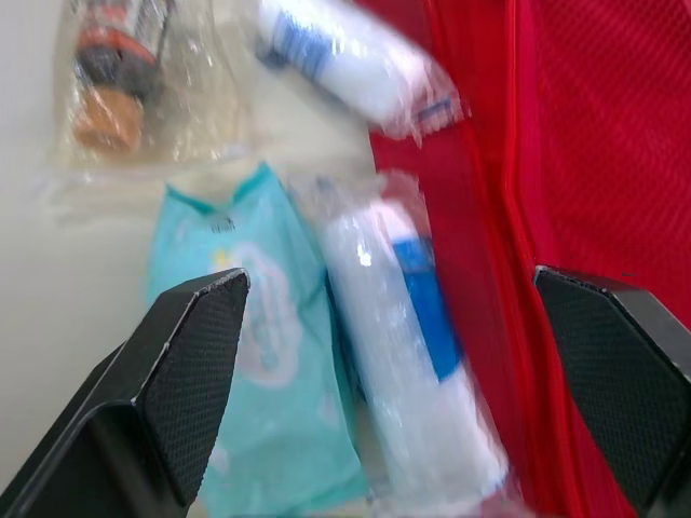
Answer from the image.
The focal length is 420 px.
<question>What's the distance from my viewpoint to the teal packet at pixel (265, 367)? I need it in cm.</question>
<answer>12.1 cm</answer>
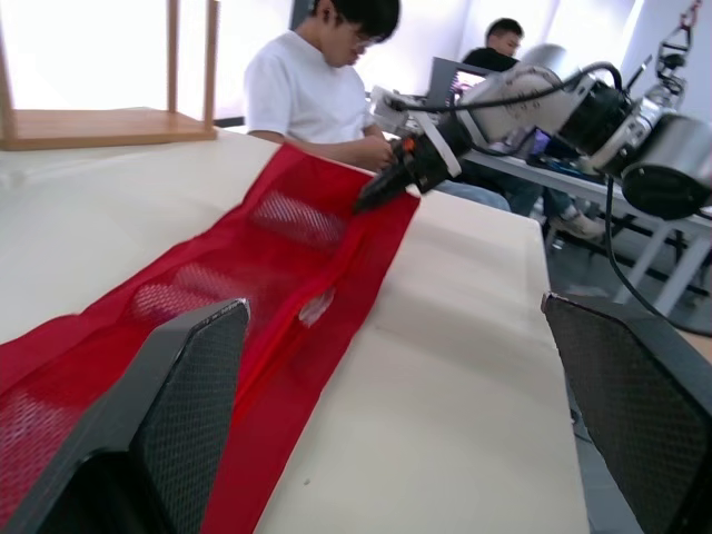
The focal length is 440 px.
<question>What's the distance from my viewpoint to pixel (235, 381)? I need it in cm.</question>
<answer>9.1 cm</answer>
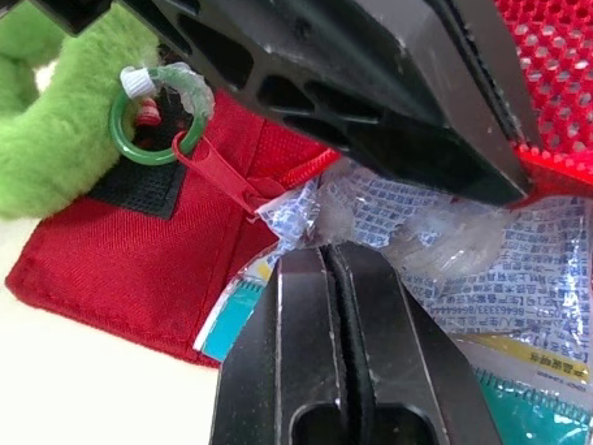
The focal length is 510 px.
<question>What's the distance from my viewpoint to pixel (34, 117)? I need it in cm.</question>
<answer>14.9 cm</answer>
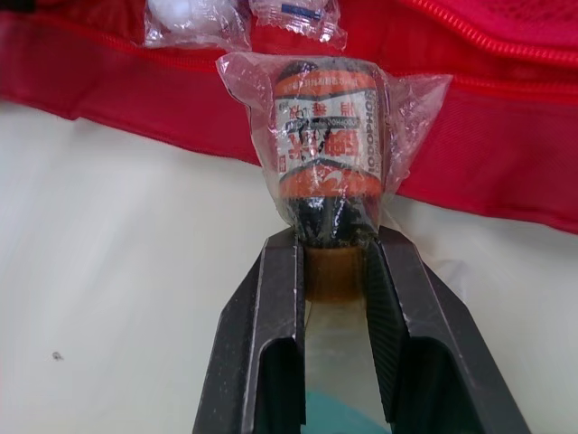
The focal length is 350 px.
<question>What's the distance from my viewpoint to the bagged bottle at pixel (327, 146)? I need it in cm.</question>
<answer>8.2 cm</answer>
